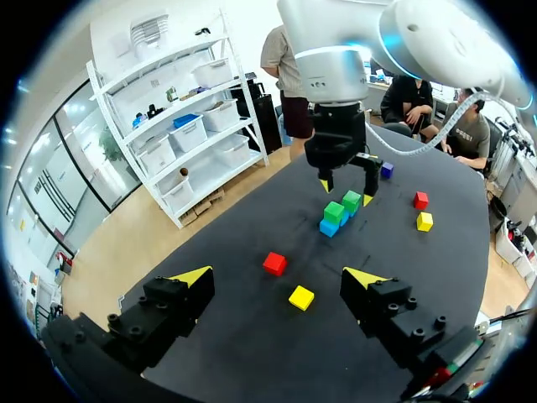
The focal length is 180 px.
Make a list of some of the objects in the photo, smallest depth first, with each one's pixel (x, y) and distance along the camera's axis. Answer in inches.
1. yellow cube: [301, 297]; 9.9 in
2. yellow cube: [424, 220]; 11.0 in
3. red cube: [274, 264]; 11.9 in
4. red cube: [420, 201]; 12.5 in
5. green cube: [334, 212]; 12.5 in
6. green cube: [351, 201]; 13.2 in
7. blue cube: [326, 227]; 13.4 in
8. blue cube: [387, 169]; 16.4 in
9. white storage bin: [210, 75]; 40.8 in
10. white metal shelf: [178, 105]; 41.1 in
11. white storage bin: [157, 154]; 42.8 in
12. white storage bin: [189, 136]; 47.8 in
13. white storage bin: [226, 116]; 53.6 in
14. white metal shelf: [214, 137]; 53.6 in
15. white storage bin: [179, 196]; 55.2 in
16. white storage bin: [233, 150]; 62.2 in
17. white metal shelf: [204, 180]; 65.0 in

